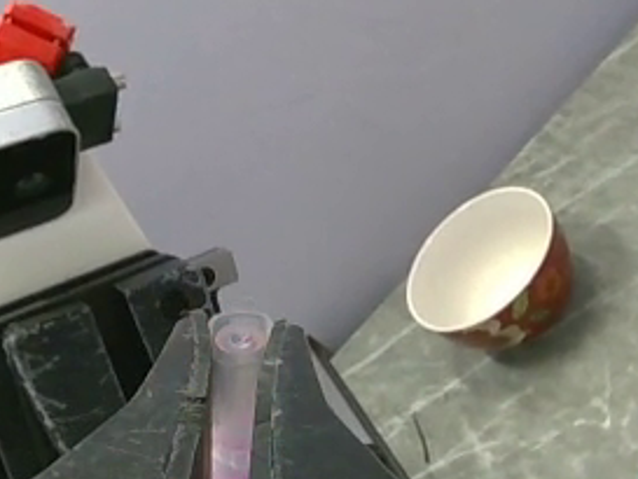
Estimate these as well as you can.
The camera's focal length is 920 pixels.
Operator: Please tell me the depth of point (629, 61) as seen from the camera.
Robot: About 0.738 m.
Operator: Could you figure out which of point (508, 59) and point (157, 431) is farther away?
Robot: Point (508, 59).
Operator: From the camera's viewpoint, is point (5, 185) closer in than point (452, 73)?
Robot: Yes.
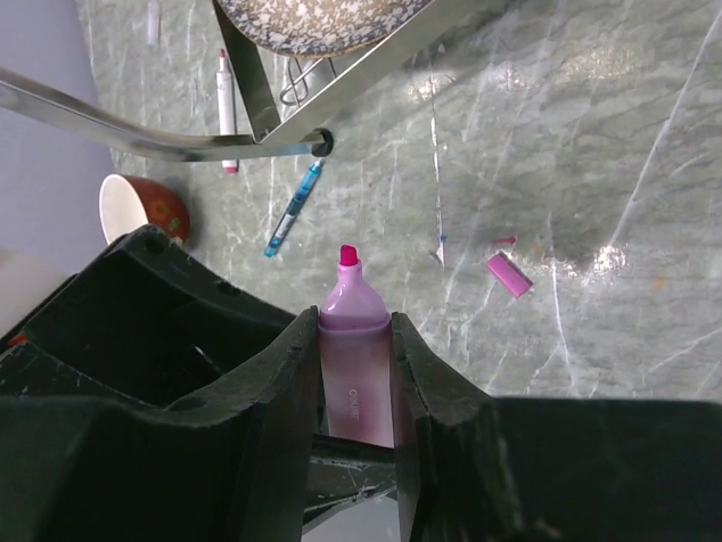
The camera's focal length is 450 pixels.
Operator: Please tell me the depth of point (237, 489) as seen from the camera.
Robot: About 0.061 m.
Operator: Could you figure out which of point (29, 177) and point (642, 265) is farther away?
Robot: Point (29, 177).
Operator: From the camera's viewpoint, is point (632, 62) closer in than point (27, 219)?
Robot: Yes.
